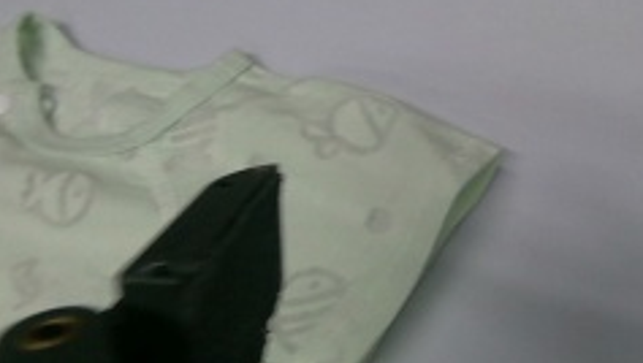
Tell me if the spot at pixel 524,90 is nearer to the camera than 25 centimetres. Yes.
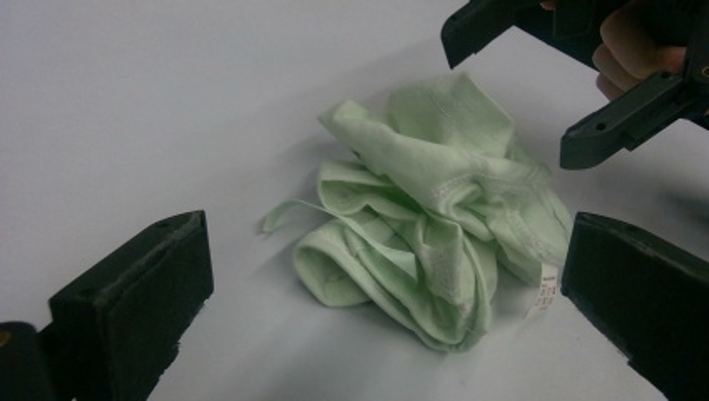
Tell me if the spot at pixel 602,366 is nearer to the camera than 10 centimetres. No.
